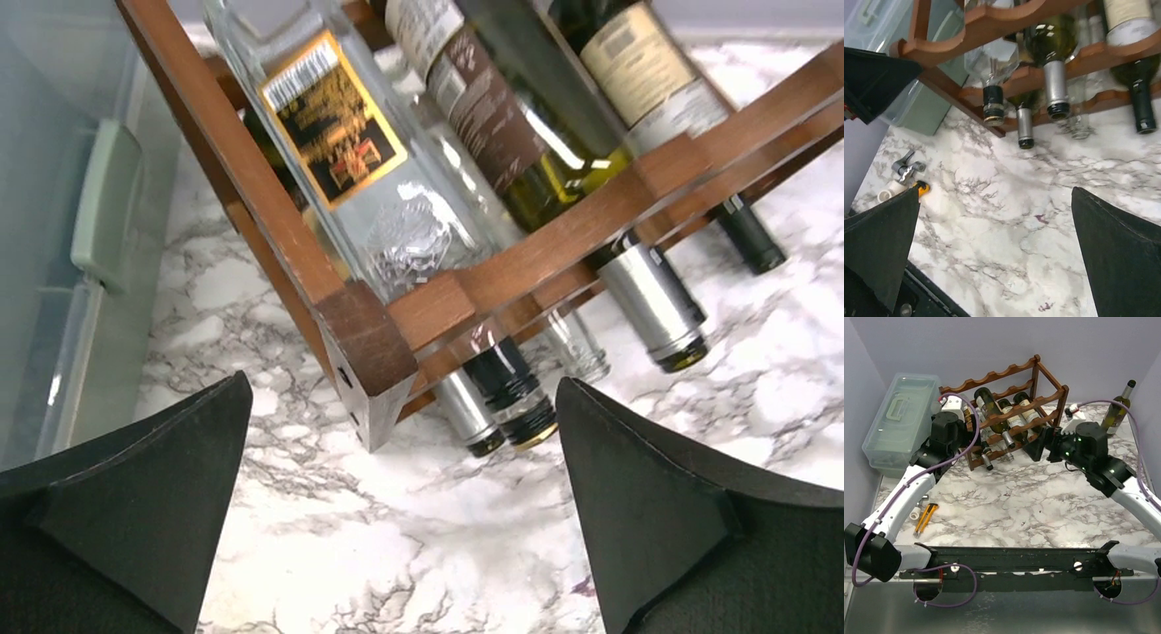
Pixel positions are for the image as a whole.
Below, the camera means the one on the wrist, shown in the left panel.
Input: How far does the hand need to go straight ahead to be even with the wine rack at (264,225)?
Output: About 0.043 m along the axis.
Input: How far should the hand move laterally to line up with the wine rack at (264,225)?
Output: Probably 0.043 m to the left.
